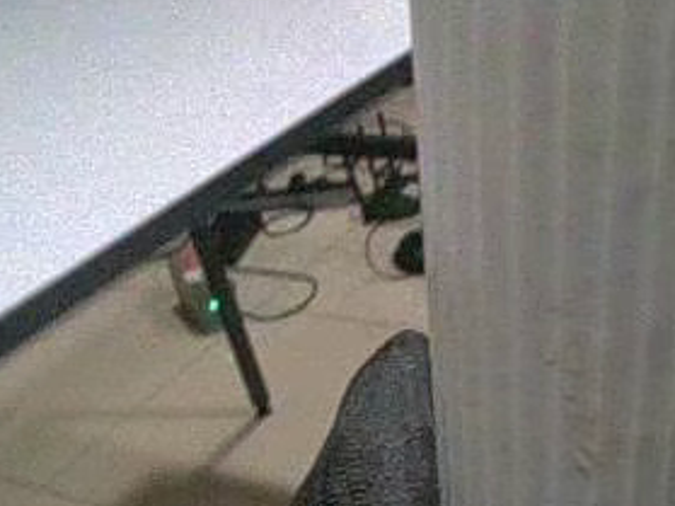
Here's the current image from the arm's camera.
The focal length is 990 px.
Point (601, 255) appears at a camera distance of 5.3 cm.
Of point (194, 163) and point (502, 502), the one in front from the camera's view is point (502, 502).
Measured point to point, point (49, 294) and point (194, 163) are 12.5 cm apart.
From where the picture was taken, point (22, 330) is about 49.7 cm away.
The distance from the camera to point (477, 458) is 6.0 cm.
